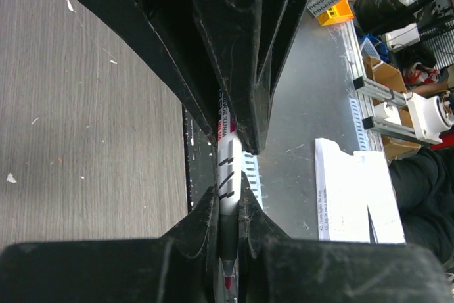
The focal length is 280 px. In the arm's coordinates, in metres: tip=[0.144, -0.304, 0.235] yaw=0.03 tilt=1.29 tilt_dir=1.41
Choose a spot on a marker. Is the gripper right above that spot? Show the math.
Marker: at (228, 139)
Spot straight below the gripper: (120, 232)
Offset right in the picture: about -0.022 m (measured parallel to the ground, though from here the point appears right of the landing spot)
Offset up in the picture: about 0.014 m
Picture right, in the arm's axes = (cos(yaw), sin(yaw)) = (cos(0.03), sin(0.03)) = (1.000, 0.030)
Picture up, in the arm's axes = (-sin(yaw), cos(yaw)) = (-0.030, 1.000)
Move = offset right * picture right + offset up * picture up = -0.022 * (1.000, 0.030) + 0.014 * (-0.030, 1.000) = (-0.022, 0.013) m
New position = tip + move = (0.144, -0.304) + (-0.022, 0.013) = (0.122, -0.291) m
Length of the move = sqrt((-0.022)^2 + 0.013^2) = 0.026 m
Lined up (within 0.02 m)? 0.026 >= 0.02, so no
